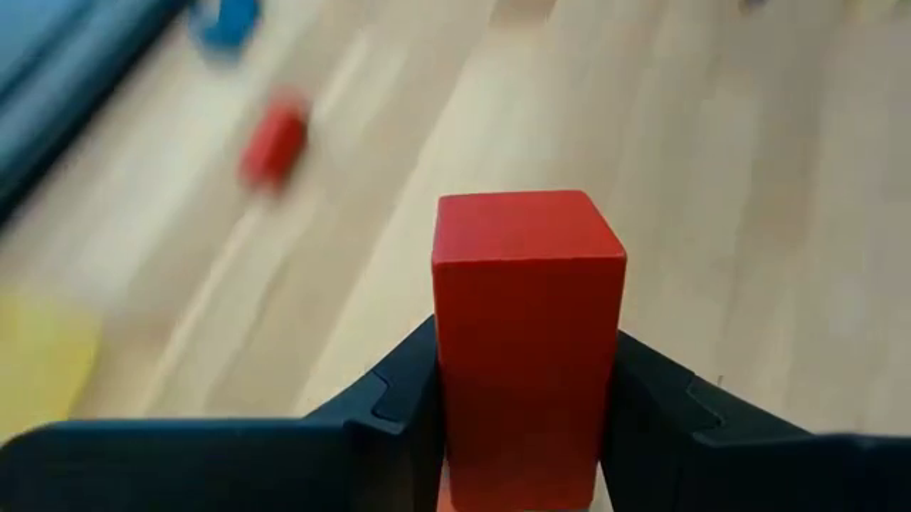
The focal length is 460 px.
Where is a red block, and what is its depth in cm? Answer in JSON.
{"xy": [530, 256], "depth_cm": 7.0}
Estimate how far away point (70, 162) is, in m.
0.332
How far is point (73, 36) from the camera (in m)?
0.360
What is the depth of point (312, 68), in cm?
37.0
